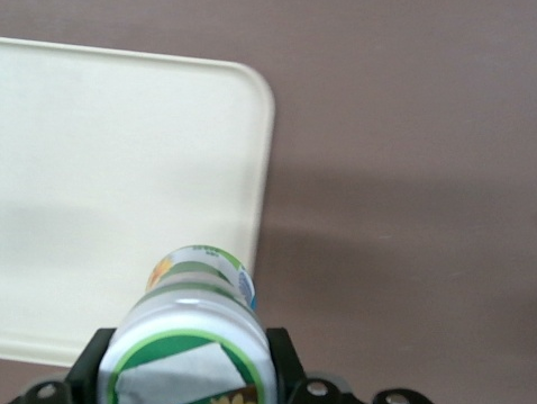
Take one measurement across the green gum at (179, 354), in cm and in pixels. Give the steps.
True span ≈ 4.8 cm
Opposite edges: (105, 354), (271, 354)
Apparent span = 271 - 105 = 166 px
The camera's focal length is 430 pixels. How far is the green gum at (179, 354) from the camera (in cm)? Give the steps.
Depth = focal length * true span / apparent span = 430 * 4.8 / 166 = 12.4 cm
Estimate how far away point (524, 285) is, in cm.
35.8
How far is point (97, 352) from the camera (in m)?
0.128
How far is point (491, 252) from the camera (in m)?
0.352
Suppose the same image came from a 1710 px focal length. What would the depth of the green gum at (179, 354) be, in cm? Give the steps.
Depth = focal length * true span / apparent span = 1710 * 4.8 / 166 = 49.4 cm
